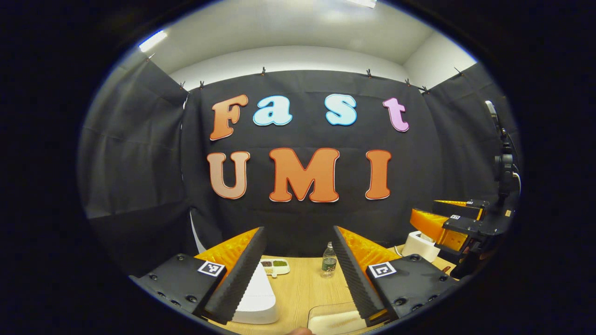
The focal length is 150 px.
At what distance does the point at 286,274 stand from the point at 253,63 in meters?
1.778

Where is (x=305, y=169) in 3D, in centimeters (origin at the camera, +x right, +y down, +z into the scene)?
(3.6, -0.4, 75.1)

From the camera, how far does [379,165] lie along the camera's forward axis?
0.712 meters

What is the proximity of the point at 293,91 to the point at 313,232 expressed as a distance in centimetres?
95.2

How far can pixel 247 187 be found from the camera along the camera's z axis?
80.3 cm

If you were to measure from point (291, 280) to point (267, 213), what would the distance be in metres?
0.432

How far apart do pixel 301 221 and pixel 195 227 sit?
825 mm

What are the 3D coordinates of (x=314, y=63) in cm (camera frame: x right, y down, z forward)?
(14.0, -102.9, 96.0)

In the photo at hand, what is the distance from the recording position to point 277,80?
842mm

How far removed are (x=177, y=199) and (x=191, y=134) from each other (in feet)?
1.833

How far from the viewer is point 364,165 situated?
72.2 cm

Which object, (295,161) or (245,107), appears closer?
(295,161)

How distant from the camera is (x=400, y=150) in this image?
2.303ft

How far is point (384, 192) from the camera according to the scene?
698 mm

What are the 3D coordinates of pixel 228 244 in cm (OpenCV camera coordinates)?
(-5.8, 7.1, 10.0)

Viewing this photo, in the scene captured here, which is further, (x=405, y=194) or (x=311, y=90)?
(x=311, y=90)

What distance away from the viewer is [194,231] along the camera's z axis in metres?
0.854

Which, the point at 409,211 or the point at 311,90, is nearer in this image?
the point at 409,211

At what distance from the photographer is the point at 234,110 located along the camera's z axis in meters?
0.857

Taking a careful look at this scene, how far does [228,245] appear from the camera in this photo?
0.100 m

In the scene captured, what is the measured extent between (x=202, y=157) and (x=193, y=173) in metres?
0.149
